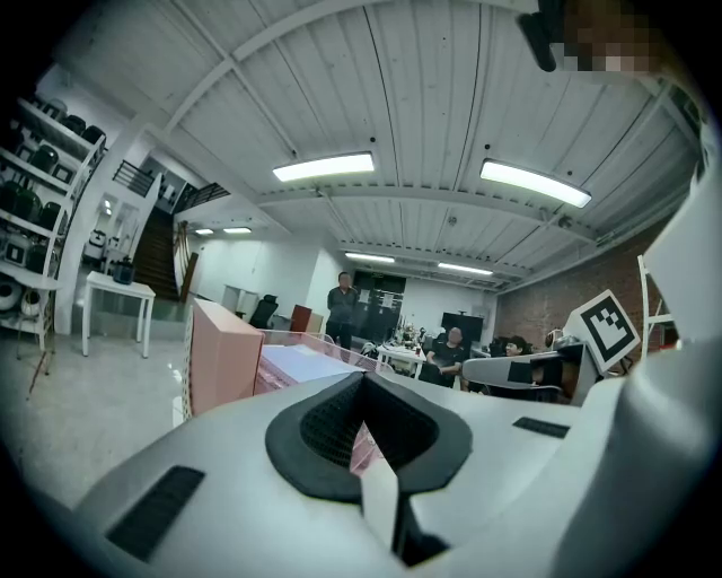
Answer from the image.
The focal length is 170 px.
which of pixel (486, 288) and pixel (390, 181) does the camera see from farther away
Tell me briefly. I'd go with pixel (486, 288).
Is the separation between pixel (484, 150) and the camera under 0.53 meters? Nope.
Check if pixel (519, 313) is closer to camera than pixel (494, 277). Yep.
